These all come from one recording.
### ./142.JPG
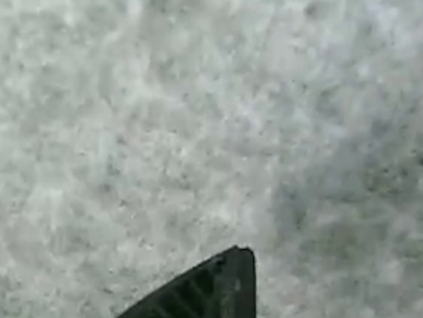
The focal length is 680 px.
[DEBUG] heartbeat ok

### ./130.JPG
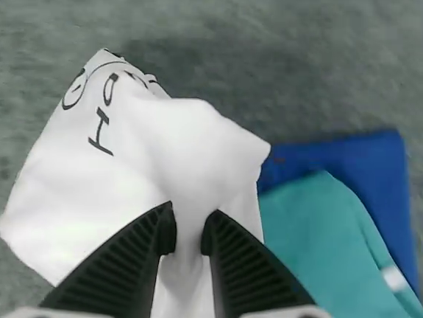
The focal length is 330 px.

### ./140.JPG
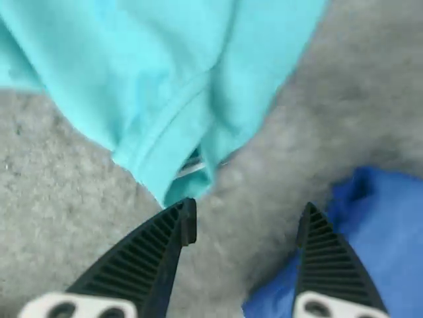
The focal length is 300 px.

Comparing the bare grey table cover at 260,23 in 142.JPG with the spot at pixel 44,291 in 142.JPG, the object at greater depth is the spot at pixel 44,291 in 142.JPG.
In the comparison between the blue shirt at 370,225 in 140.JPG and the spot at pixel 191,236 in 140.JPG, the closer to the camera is the spot at pixel 191,236 in 140.JPG.
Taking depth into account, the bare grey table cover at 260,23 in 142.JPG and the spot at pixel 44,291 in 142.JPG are 0.072 m apart.
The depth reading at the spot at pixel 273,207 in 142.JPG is 0.128 m.
